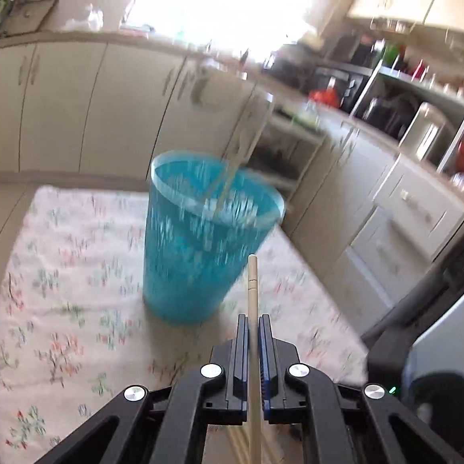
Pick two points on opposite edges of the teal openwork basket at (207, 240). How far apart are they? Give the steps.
True size ≈ 19.0 cm
Edges: (206, 320), (220, 159)
Size in the image = √((220 − 206)² + (320 − 159)²) = 162 px
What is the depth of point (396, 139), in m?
1.031
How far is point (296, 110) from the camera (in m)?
0.988
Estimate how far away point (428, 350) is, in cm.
55.0
